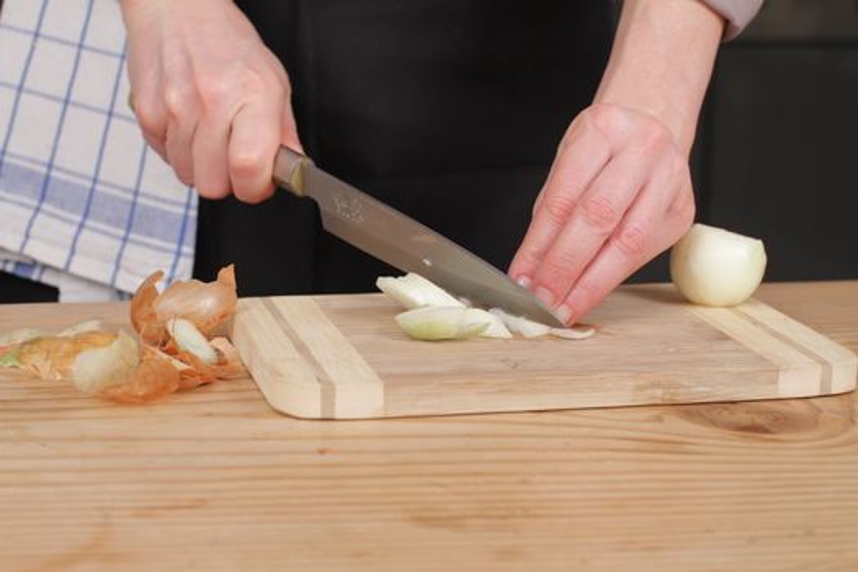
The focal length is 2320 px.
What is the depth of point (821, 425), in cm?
125.4
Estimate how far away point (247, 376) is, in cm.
131.7
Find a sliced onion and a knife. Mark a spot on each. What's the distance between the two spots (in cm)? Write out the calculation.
Sliced onion: at (716, 265), depth ≈ 142.2 cm
Knife: at (402, 239), depth ≈ 137.6 cm
Gap in the image plane ≈ 19.2 cm
Depth gap = 142.2 − 137.6 = 4.6 cm
Total distance = √(gap in the image plane² + depth gap²) = √(19.2² + 4.6²) = 19.7 cm
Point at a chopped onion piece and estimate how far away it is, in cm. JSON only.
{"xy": [443, 322], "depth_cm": 132.2}
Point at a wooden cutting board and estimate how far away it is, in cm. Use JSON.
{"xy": [522, 368], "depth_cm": 127.6}
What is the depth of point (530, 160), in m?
1.682
